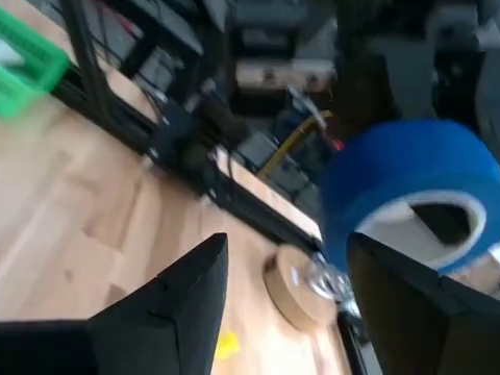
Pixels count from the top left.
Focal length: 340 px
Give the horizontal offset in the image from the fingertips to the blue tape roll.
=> 3.5 centimetres right.
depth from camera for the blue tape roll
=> 10.2 centimetres.
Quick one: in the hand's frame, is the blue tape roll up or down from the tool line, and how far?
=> 2.9 centimetres up.
